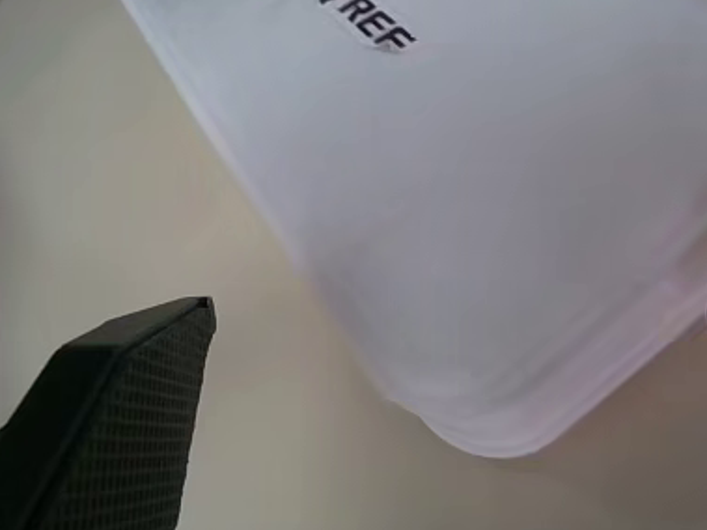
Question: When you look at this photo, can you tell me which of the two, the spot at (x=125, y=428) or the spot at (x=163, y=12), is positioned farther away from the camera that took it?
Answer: the spot at (x=163, y=12)

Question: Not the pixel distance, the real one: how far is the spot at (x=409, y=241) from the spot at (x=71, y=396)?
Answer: 6.9 cm

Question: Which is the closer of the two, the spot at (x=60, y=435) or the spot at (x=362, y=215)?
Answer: the spot at (x=60, y=435)

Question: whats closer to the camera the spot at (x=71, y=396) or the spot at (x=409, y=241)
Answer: the spot at (x=71, y=396)

